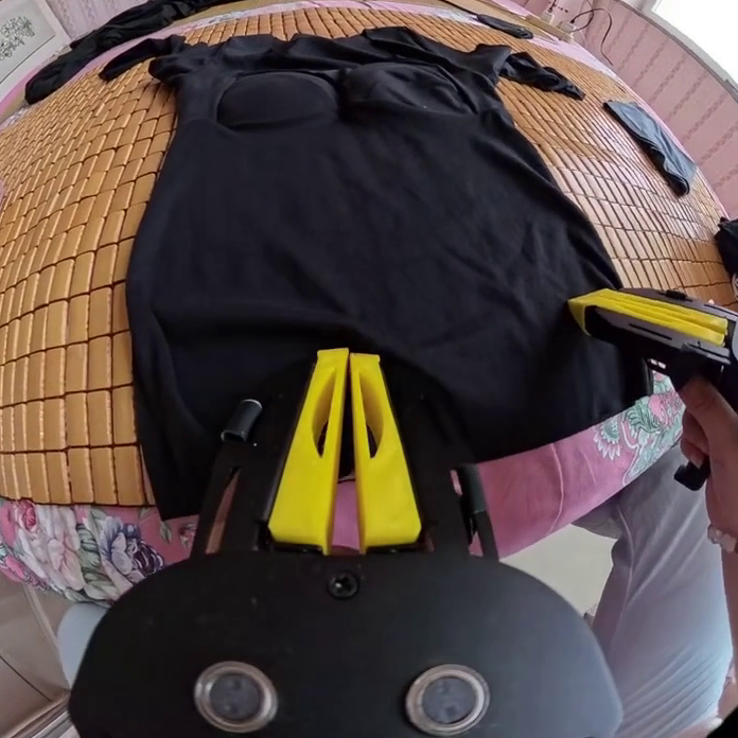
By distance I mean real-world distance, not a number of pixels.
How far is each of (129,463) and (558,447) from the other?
0.286m

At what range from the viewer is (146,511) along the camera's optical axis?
0.143 m

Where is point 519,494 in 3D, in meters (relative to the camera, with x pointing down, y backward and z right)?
(0.083, -0.174, 0.099)

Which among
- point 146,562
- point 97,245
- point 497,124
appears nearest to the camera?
point 146,562

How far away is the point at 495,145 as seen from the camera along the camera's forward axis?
22.5 centimetres

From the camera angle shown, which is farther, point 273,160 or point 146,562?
point 273,160

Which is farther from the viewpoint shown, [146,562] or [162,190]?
[162,190]

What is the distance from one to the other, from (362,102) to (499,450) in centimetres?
32.1

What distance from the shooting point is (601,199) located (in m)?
0.248

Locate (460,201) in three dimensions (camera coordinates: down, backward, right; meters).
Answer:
(-0.133, -0.210, 0.075)

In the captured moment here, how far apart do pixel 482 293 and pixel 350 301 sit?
0.304ft

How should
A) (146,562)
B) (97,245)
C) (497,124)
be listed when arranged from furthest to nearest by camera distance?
(497,124)
(97,245)
(146,562)

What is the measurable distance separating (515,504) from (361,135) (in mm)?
319

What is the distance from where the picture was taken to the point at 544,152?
0.821 ft

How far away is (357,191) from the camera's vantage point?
0.661ft

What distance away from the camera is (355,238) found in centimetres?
19.2

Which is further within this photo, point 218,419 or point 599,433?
point 599,433

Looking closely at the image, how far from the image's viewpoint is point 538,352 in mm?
190

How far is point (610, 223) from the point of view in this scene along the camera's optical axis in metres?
0.240

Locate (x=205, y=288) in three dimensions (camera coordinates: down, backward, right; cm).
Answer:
(-5.0, -16.9, -10.5)

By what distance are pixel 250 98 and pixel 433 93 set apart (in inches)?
7.76

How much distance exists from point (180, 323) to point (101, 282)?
96mm

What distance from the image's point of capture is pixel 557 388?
18.7 centimetres
